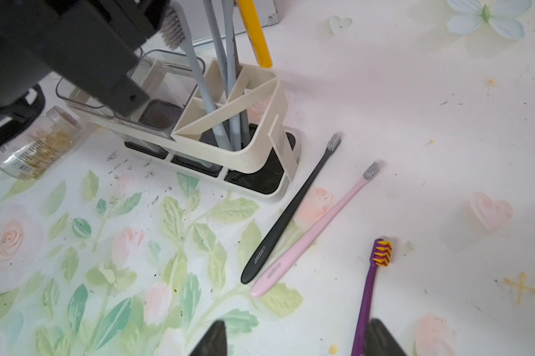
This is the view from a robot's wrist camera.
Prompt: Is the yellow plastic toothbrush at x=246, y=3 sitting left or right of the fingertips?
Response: left

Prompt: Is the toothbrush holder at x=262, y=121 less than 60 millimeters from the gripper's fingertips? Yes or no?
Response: no

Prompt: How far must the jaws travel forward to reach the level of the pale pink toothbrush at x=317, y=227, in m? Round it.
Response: 0.18

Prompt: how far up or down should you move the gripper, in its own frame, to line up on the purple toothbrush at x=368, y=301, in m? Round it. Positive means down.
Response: 0.13

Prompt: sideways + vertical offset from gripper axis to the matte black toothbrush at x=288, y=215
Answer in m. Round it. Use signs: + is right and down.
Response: (-0.01, 0.08)

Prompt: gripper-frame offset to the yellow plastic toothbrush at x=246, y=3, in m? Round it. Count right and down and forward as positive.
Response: (-0.03, -0.10, 0.13)

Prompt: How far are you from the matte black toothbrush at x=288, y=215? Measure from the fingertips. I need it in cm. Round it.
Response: 21

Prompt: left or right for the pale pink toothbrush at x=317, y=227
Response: right

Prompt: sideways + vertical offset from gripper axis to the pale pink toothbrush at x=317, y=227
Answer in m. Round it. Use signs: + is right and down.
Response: (0.02, 0.09)

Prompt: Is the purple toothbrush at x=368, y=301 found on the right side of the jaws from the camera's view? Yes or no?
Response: yes

